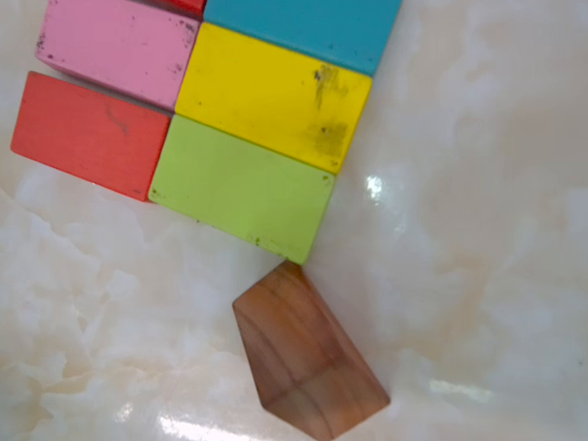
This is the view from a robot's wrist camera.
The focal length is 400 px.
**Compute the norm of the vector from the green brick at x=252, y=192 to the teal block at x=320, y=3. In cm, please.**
I get 5.9 cm.

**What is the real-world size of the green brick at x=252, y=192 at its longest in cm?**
I'd put the green brick at x=252, y=192 at 5.9 cm.

